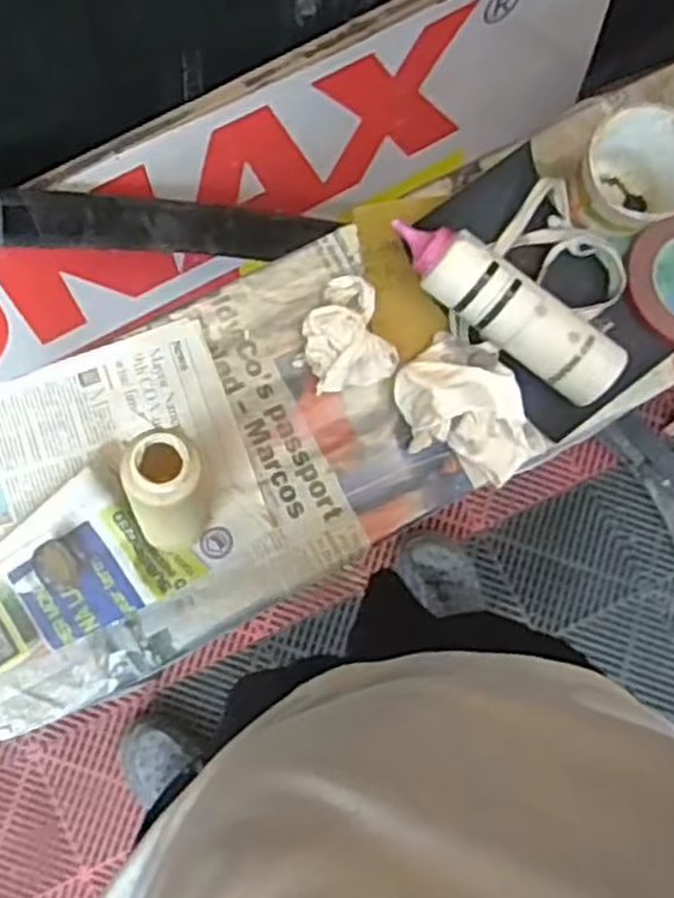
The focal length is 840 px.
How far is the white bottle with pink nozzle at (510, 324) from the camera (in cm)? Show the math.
Edges: (393, 221), (615, 383)
Physical span: about 21.9 cm
Apparent span = sqrt((615 - 393)^2 + (383 - 221)^2) = 275 px
Depth = focal length * physical span / apparent span = 840 * 21.9 / 275 = 66.9 cm
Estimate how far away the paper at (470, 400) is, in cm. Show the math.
Edges: (409, 361), (512, 477)
Physical span: about 12.5 cm
Apparent span = sqrt((512 - 409)^2 + (477 - 361)^2) = 155 px
Depth = focal length * physical span / apparent span = 840 * 12.5 / 155 = 67.7 cm
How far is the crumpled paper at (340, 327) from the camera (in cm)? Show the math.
Edges: (344, 275), (343, 391)
Physical span: about 9.5 cm
Apparent span = sqrt((344 - 343)^2 + (391 - 275)^2) = 116 px
Depth = focal length * physical span / apparent span = 840 * 9.5 / 116 = 68.8 cm
